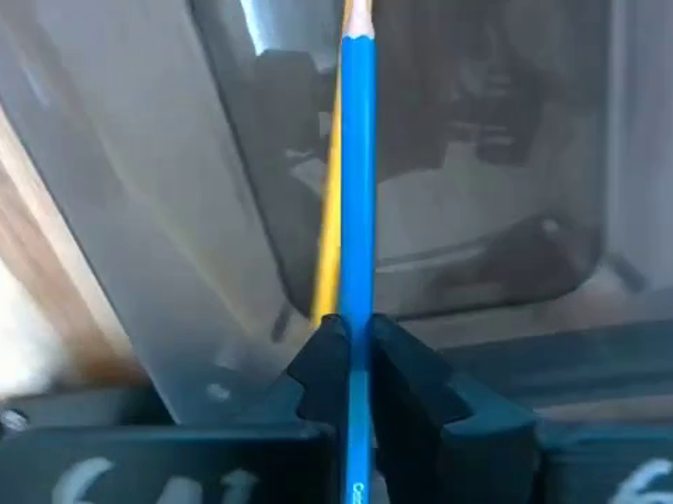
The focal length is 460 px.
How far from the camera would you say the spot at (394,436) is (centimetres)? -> 7.7 centimetres
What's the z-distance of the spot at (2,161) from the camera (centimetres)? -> 17.4 centimetres
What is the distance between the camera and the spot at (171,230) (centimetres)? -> 18.3 centimetres
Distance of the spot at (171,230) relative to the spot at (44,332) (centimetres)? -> 9.6 centimetres
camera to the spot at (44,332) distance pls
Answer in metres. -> 0.215 metres
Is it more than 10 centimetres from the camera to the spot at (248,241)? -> yes
